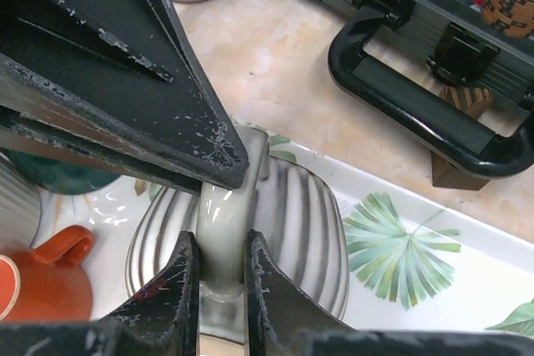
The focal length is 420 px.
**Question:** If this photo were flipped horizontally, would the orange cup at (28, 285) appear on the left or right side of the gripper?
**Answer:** right

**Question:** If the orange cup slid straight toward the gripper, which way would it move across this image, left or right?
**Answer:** right

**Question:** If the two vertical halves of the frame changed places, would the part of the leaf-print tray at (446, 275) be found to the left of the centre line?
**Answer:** yes

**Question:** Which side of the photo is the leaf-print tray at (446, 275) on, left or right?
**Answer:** right

